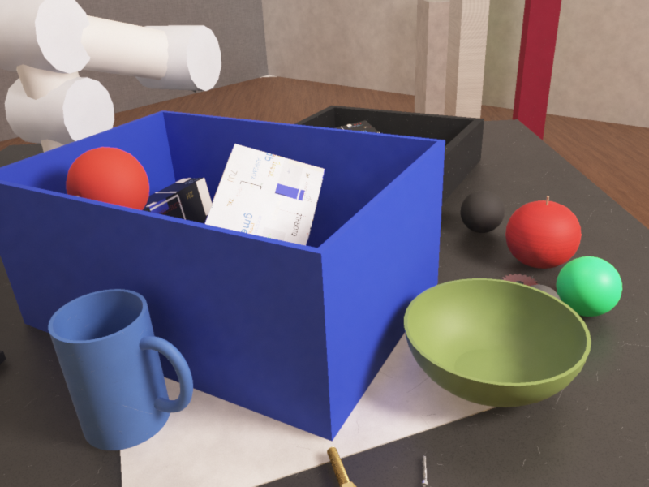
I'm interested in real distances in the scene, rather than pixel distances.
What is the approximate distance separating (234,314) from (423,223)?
8.56 inches

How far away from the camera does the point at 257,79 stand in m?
4.793

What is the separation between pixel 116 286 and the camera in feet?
1.638

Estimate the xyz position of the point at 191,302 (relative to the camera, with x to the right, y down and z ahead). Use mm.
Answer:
(-108, 48, 457)

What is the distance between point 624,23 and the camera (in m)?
2.993

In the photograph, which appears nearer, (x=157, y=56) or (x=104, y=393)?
(x=104, y=393)

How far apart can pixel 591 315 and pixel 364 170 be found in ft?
0.906

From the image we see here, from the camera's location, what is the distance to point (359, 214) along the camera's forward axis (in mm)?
420

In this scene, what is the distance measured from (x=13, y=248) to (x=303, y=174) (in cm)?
29.7

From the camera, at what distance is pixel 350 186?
63.9cm

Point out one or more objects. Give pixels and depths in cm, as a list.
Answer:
- ball [589, 286]: 54.6 cm

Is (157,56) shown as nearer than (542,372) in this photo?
No

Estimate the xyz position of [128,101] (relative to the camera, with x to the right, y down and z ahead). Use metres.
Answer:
(-1.406, -1.022, 4.040)

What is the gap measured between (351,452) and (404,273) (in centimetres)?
17.3

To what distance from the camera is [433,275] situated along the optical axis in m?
0.626

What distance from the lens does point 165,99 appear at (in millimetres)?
4261

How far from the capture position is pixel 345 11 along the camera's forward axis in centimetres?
415.9

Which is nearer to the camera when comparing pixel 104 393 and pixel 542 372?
pixel 104 393
